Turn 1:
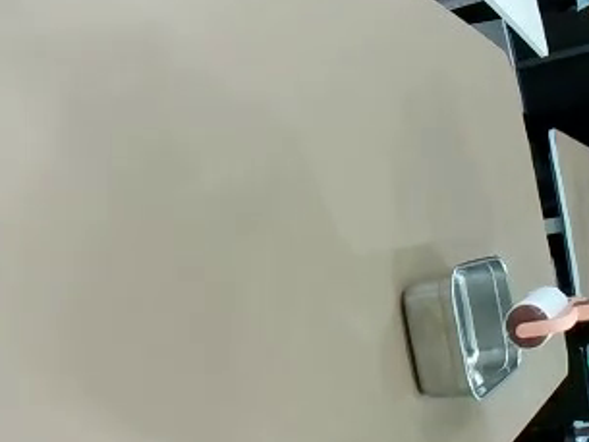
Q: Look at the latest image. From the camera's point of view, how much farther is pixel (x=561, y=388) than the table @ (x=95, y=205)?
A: My estimate is 1656 millimetres.
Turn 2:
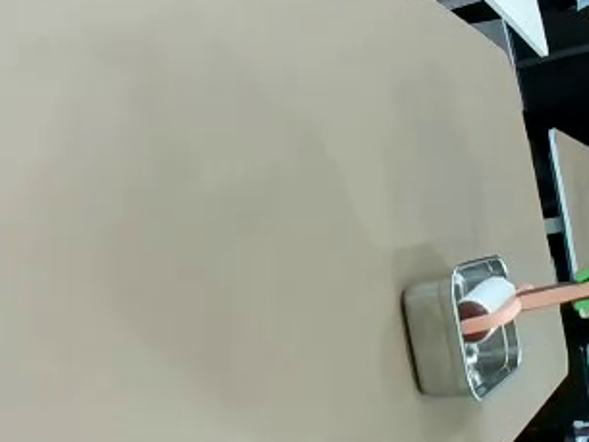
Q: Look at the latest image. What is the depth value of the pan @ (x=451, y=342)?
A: It's about 590 millimetres away.
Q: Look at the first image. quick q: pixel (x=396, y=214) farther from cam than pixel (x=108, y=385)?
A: Yes
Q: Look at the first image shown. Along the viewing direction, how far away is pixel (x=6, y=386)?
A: It's roughly 285 millimetres from the lens.
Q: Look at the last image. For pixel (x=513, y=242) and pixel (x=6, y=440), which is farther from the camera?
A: Pixel (x=513, y=242) is farther.
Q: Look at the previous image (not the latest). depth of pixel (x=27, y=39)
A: Maybe 332 millimetres.
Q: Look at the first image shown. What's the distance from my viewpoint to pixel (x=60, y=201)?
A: Estimated at 335 millimetres.
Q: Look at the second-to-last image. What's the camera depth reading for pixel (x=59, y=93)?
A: The camera is 346 millimetres from pixel (x=59, y=93).
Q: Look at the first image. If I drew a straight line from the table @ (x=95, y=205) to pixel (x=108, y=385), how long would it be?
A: Best guess: 90 millimetres.
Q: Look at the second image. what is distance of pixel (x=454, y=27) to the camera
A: About 950 millimetres from the camera.
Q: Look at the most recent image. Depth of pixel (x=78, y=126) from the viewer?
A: Roughly 353 millimetres from the viewpoint.
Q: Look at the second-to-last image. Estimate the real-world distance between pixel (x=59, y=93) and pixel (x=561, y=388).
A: I'd say 1997 millimetres.
